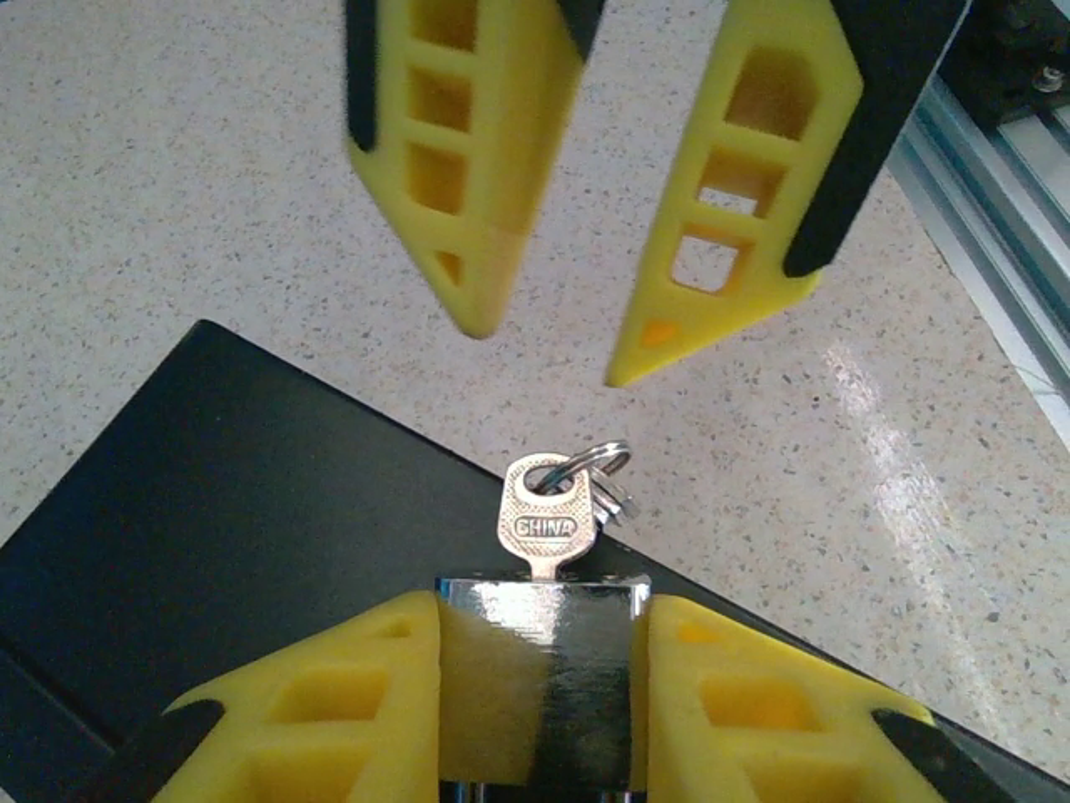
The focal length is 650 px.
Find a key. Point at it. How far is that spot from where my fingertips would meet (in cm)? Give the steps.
Where the fingertips would meet: pixel (543, 639), depth ≈ 9.3 cm
Key: pixel (547, 531), depth ≈ 9.3 cm
Forward = object depth - fingertip depth = 9.3 - 9.3 = 0.0 cm
Right of the fingertips ≈ 0.1 cm
Down from the fingertips ≈ -1.6 cm
Distance = √(forward² + right² + down²) = √(0.0² + 0.1² + (-1.6)²) = 1.6 cm
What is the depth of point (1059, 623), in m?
0.251
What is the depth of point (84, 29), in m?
0.477
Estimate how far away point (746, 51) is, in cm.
7.9
